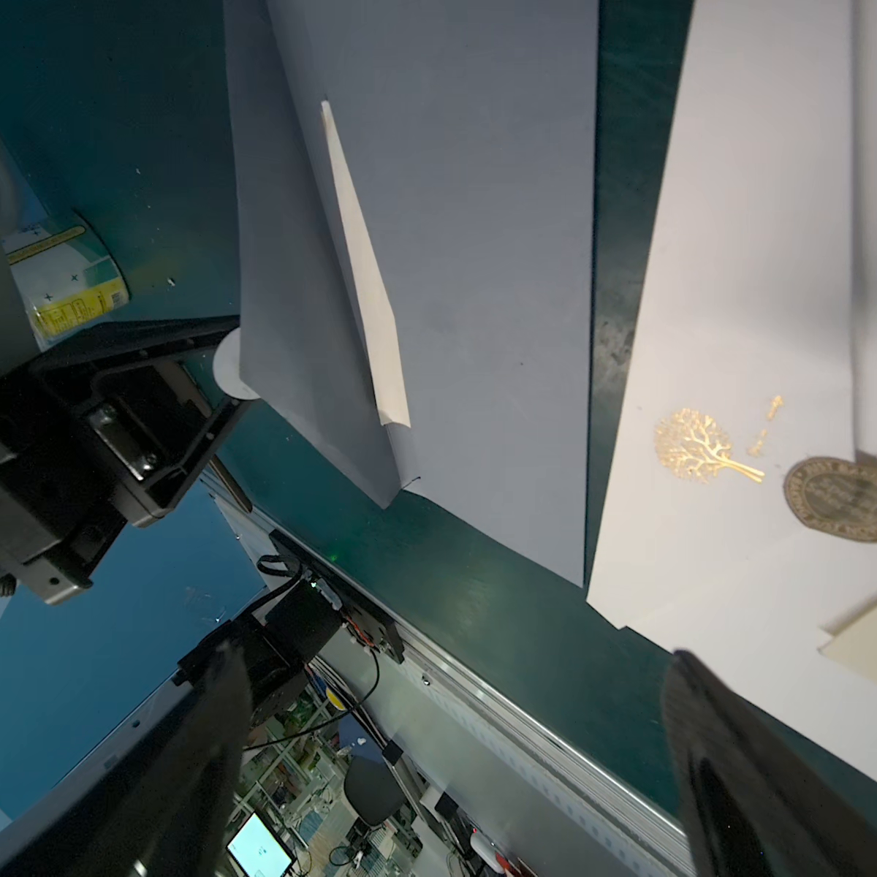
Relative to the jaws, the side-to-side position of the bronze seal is 10 cm to the right.
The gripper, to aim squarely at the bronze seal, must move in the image up.
